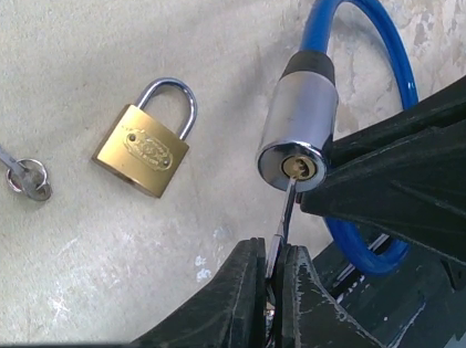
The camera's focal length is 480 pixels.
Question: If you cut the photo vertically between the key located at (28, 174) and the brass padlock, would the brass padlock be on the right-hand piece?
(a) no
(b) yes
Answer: (b) yes

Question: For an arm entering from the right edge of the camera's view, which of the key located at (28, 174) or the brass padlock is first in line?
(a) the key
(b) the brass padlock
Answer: (b) the brass padlock

